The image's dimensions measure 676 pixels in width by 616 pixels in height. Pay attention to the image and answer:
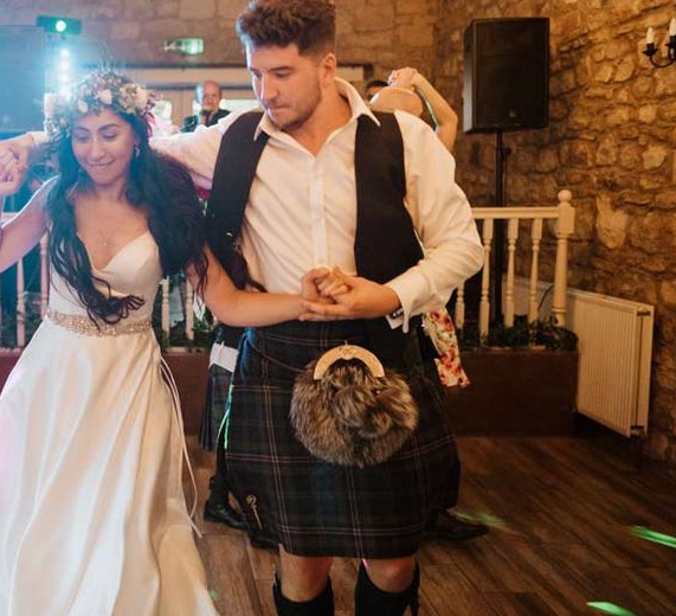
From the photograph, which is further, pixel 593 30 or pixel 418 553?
pixel 593 30

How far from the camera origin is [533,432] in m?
4.54

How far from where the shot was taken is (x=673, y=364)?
156 inches

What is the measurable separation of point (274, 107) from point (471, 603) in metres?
1.76

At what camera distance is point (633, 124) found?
4.31 metres

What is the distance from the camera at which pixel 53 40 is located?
6912mm

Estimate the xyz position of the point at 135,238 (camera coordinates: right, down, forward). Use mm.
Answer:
(-484, -166, 1888)

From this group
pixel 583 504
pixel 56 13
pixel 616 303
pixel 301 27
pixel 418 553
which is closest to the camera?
pixel 301 27

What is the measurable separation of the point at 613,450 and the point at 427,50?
478cm

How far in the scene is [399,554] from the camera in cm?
178

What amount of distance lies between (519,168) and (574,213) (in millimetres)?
1230

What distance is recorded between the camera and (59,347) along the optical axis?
5.93ft

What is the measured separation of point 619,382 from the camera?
4175 mm

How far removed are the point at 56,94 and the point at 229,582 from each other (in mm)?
1707

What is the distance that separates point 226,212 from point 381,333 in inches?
16.9

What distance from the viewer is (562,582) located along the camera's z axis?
110 inches

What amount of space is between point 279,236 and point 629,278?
122 inches

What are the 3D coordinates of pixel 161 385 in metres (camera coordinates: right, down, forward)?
(-0.42, 0.18, 1.89)

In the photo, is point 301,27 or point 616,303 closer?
point 301,27

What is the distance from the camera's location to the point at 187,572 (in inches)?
67.4

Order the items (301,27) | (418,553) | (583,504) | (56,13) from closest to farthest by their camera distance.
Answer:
(301,27) < (418,553) < (583,504) < (56,13)

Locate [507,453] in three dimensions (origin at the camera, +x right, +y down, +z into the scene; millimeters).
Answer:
(871, 747, 4214)
